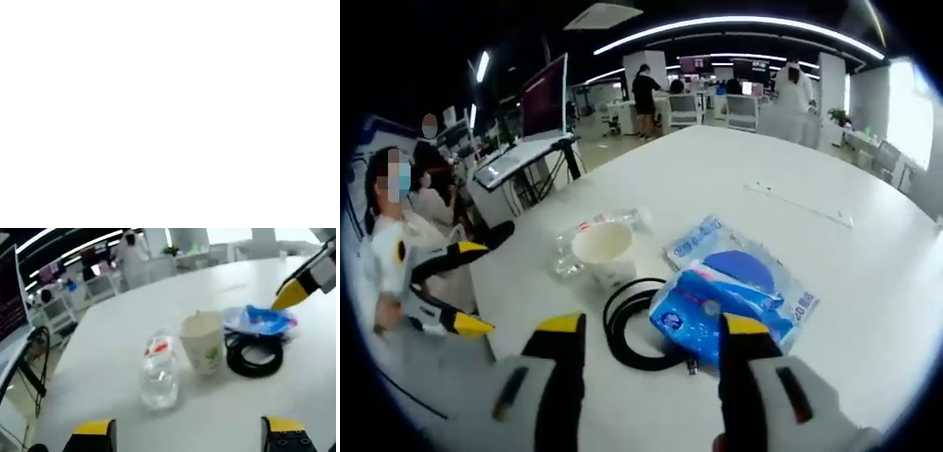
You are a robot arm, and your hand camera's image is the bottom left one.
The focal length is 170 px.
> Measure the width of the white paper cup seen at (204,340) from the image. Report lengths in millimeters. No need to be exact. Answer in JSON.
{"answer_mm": 57}
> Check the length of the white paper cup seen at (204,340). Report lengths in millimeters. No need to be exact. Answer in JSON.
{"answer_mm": 101}
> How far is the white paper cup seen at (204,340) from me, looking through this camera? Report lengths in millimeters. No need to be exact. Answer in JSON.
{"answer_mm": 227}
